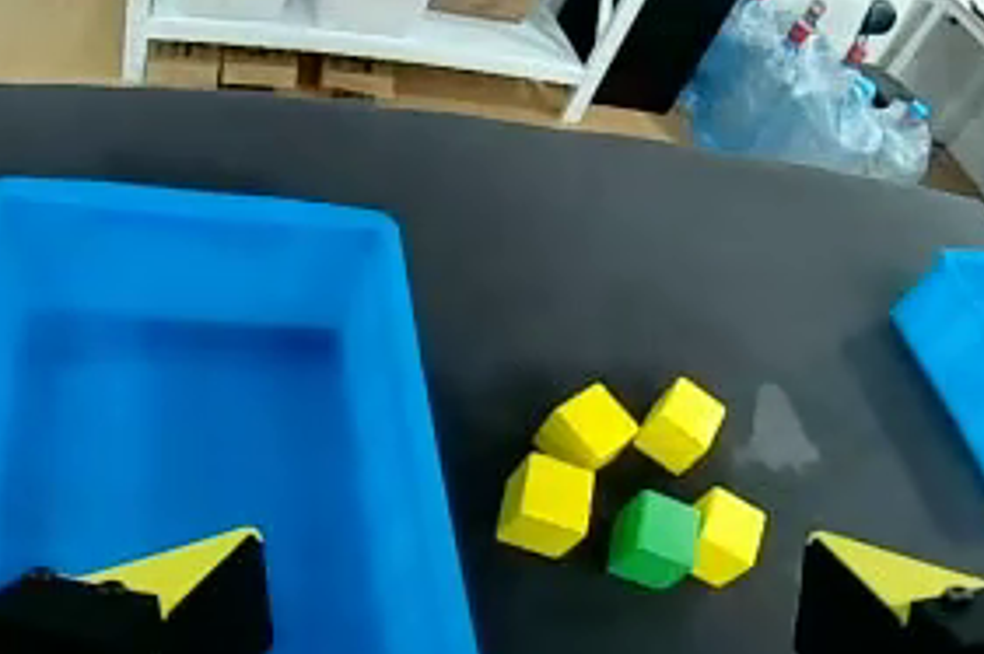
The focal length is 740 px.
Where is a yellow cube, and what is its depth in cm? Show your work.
Pixel: (548, 494)
Edge pixels: (506, 493), (589, 521)
Size in the image = √((589 − 506)² + (521 − 493)²) = 88 px
Physical size ≈ 3.6 cm
Distance from the camera = focal length × physical size ÷ size in the image = 740 × 3.6 ÷ 88 = 30.3 cm
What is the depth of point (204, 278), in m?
0.286
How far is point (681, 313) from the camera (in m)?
0.443
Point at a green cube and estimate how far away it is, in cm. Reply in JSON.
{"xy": [656, 529], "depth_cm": 29.7}
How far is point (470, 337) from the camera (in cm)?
36.6
